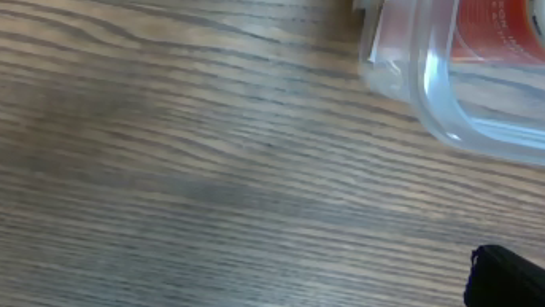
Work out how far the gripper fingertips are from the container @ x=537, y=116. Use centimetres. Number only. 20.0
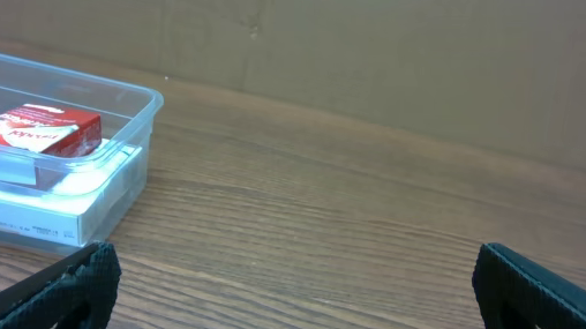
Work out how far the gripper fingertips are from the white box @ x=59, y=216. Use centimetres. Number only. 24.7
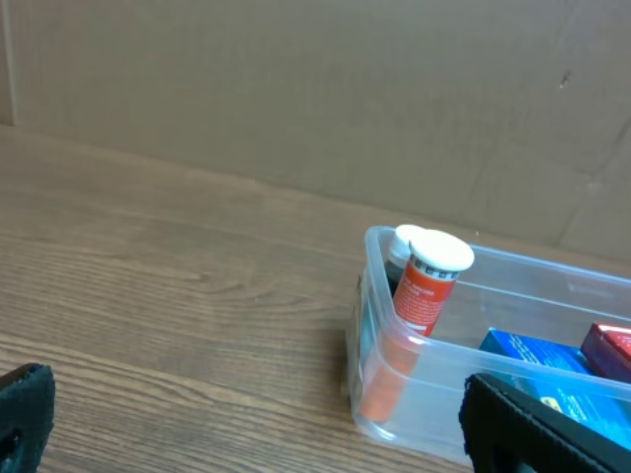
Work out how far the gripper fingertips are from the container @ x=527, y=296. Use centimetres. Number only. 33.7
